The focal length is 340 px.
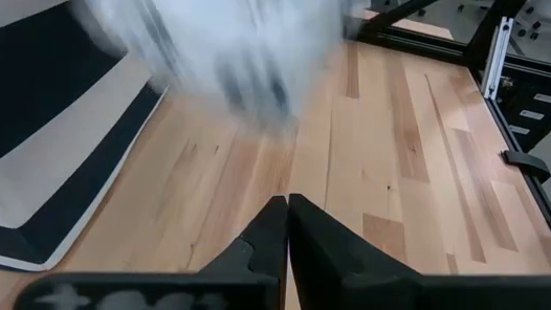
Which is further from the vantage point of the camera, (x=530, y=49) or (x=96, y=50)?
(x=530, y=49)

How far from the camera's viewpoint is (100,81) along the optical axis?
0.228m

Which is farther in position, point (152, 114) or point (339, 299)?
point (152, 114)

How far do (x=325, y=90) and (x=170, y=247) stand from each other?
35.5 centimetres

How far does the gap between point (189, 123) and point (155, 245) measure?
0.178m

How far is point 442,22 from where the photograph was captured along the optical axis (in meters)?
3.272

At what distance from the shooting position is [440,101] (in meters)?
0.597

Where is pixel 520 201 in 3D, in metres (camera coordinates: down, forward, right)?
(0.060, 0.451, 0.315)

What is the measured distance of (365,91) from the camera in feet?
1.880

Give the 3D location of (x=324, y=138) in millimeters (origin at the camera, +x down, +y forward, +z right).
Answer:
(-22, 469, 66)

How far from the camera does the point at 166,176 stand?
371mm

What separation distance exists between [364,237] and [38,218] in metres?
0.297

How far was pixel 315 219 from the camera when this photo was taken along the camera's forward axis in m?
0.085

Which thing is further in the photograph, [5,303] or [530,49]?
[530,49]

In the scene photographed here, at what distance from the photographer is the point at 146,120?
0.399 m

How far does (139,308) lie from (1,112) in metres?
0.169

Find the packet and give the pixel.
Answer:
[226,32]

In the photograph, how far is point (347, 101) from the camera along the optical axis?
54.5 cm
